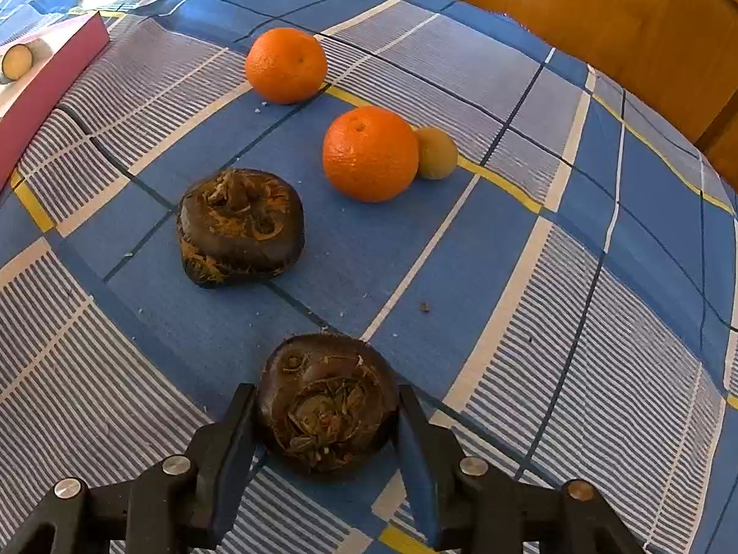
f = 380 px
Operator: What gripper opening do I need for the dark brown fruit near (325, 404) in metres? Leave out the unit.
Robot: 0.040
